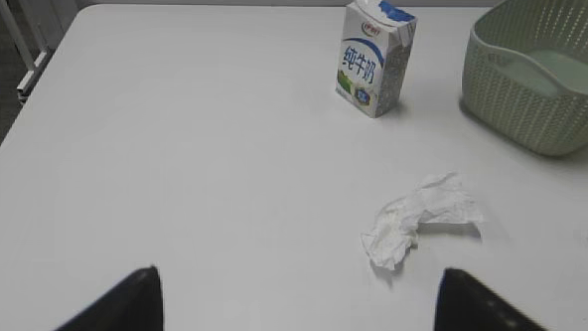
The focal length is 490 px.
The separation between the fingertips and the white waste paper wad located at (440, 200) measures 337mm.
The gap from the gripper tips to the sage-green basket located at (532, 84) is around 406mm.
